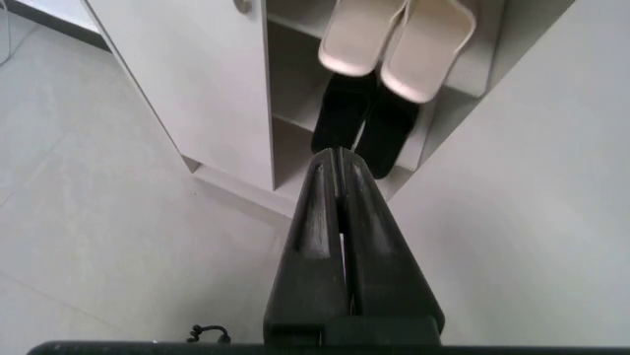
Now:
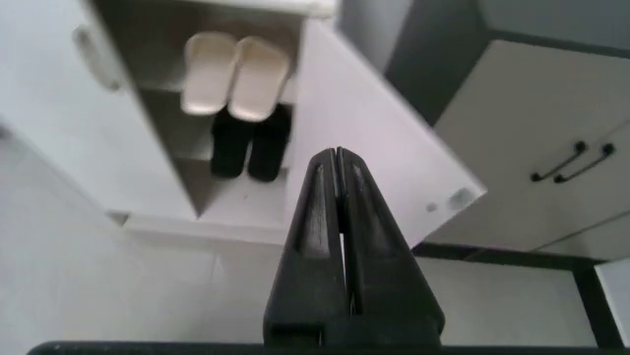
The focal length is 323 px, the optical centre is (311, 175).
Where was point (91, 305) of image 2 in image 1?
[144, 244]
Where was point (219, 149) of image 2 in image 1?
[324, 122]
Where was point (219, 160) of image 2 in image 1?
[322, 135]
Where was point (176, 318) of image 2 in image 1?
[221, 287]
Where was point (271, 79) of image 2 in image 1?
[445, 48]
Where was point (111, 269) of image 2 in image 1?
[172, 215]
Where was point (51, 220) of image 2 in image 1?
[130, 146]
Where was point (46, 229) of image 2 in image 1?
[123, 154]
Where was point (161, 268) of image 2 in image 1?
[220, 230]
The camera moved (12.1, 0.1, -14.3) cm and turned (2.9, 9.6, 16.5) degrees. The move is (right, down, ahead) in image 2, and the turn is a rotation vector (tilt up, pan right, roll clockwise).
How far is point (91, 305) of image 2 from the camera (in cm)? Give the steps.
In image 1: (144, 244)
Lens distortion: small
Without the rotation = (144, 244) rotated by (-2.9, -9.6, -16.5) degrees = (99, 328)
Parallax in y = 328 - 305 = 23 px
Pixels from centre = 328 - 175 = 153 px
Depth = (focal length * move down - pixels from centre * move ahead) / parallax = (323 * 0.1 - 153 * (-14.3)) / 23 = (32.3 - (-2187.9)) / 23 = 2220.2 / 23 = 96.5 cm
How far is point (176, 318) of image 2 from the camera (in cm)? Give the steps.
In image 1: (221, 287)
Lens distortion: small
Without the rotation = (221, 287) rotated by (-2.9, -9.6, -16.5) degrees = (199, 343)
Parallax in y = 343 - 318 = 25 px
Pixels from centre = 343 - 175 = 168 px
Depth = (focal length * move down - pixels from centre * move ahead) / parallax = (323 * 0.1 - 168 * (-14.3)) / 25 = (32.3 - (-2402.4)) / 25 = 2434.7 / 25 = 97.4 cm
